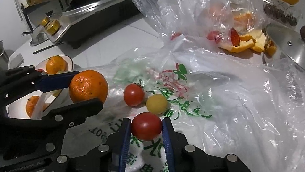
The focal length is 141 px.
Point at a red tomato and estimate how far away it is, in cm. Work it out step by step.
Pixel: (146, 126)
Opposite edges: (146, 112), (146, 141)
Apparent span = 141 - 112 = 29 px
Actual span ≈ 2.5 cm
Distance from the camera = focal length · actual span / apparent span = 141 · 2.5 / 29 = 12.2 cm
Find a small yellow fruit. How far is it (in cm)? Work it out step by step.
Pixel: (156, 104)
Opposite edges: (145, 104), (167, 104)
Apparent span = 167 - 145 = 22 px
Actual span ≈ 2.7 cm
Distance from the camera = focal length · actual span / apparent span = 141 · 2.7 / 22 = 17.3 cm
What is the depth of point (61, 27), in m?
0.276
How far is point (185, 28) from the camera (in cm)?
23.2
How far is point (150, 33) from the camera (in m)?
0.325
